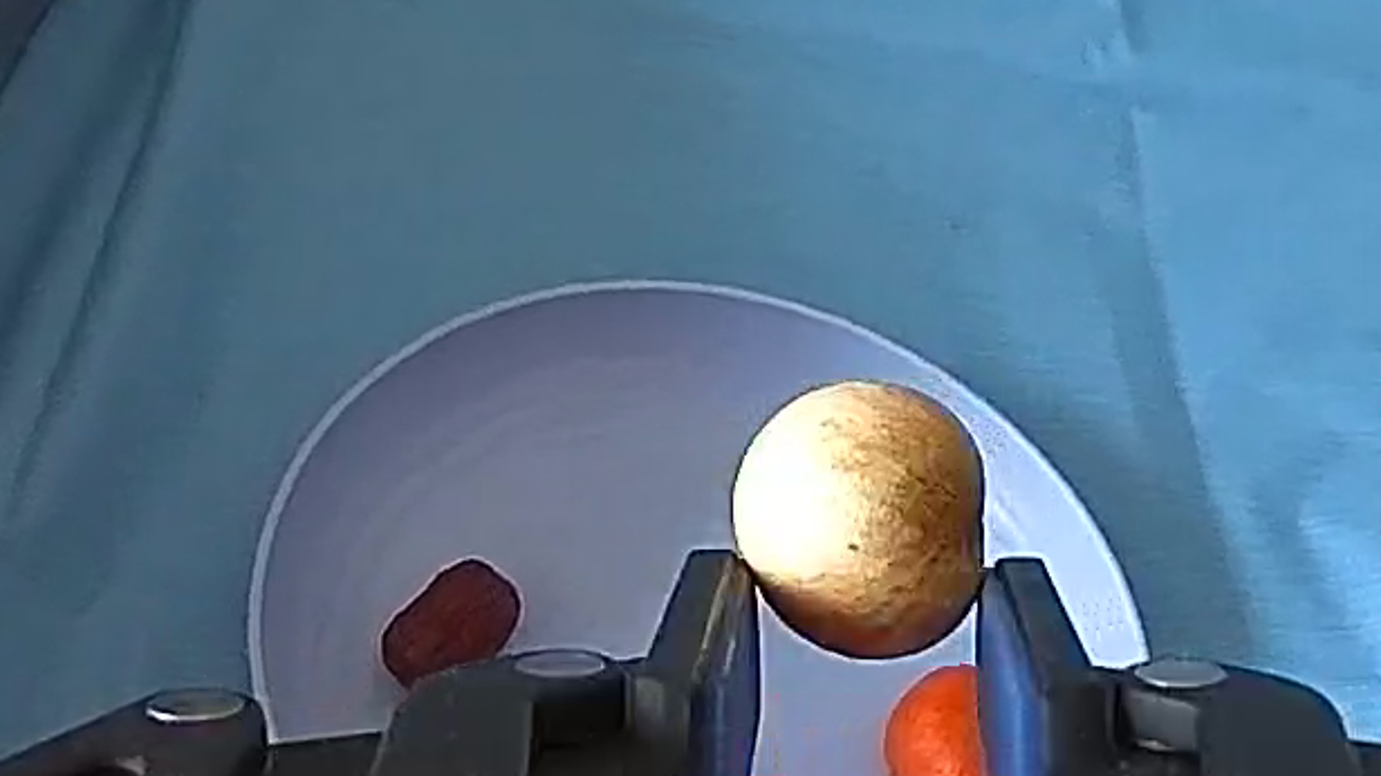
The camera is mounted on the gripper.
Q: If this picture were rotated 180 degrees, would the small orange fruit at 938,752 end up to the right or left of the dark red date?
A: left
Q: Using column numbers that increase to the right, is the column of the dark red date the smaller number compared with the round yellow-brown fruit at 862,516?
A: yes
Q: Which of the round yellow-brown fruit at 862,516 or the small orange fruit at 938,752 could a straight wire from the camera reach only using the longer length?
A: the small orange fruit
